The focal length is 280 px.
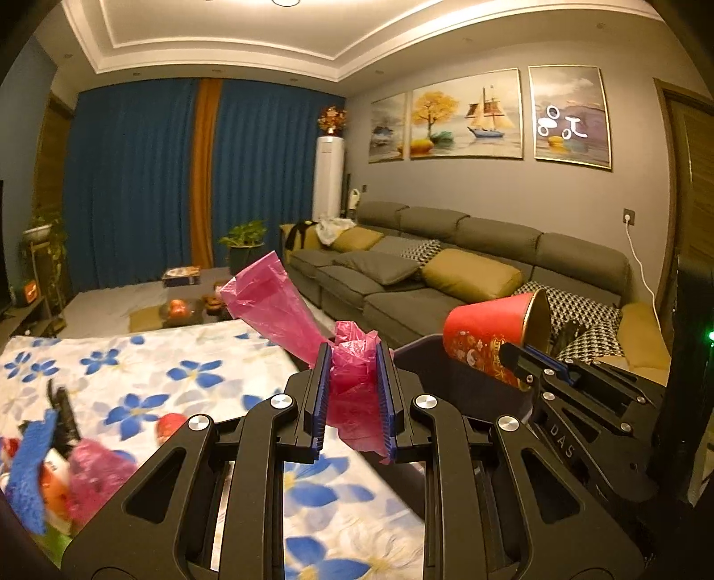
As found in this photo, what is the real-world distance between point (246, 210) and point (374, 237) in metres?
1.672

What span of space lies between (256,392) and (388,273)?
1506 mm

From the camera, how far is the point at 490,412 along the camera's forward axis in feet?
1.225

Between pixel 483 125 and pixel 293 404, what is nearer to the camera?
pixel 293 404

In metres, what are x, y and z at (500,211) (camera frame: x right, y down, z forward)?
(1.108, -0.553, 1.798)

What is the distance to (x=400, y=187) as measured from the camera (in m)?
2.679

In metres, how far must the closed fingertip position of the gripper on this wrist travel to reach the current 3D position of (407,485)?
0.207

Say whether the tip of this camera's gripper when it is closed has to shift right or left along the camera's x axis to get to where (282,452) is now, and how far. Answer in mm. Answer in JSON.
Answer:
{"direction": "left", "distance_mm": 20}

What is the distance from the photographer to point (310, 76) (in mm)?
2499

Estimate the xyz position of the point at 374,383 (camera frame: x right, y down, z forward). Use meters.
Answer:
(0.009, 0.044, 0.113)

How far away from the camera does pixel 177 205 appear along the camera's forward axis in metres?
2.527

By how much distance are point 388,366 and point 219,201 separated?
3303mm

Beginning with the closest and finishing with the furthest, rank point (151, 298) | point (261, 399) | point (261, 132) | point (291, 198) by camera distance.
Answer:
point (261, 399) → point (151, 298) → point (261, 132) → point (291, 198)

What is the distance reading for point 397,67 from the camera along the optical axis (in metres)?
2.173

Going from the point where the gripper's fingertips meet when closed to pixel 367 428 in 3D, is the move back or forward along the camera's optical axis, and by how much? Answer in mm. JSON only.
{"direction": "back", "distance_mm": 20}

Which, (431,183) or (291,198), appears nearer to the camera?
(431,183)

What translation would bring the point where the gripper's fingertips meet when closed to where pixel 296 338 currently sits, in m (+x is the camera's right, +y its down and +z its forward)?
(-0.029, -0.007, 0.003)

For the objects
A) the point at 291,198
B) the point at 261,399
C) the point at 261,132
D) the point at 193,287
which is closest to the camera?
the point at 261,399

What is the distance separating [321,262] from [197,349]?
71.19 inches

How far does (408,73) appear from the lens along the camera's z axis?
89.08 inches

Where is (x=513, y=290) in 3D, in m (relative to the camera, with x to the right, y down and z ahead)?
(0.926, 0.035, 1.390)

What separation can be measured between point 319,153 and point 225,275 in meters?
2.155

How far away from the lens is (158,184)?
2313mm

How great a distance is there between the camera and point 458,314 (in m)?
0.225

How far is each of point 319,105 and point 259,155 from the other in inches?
43.11

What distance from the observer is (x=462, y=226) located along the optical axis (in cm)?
189.3
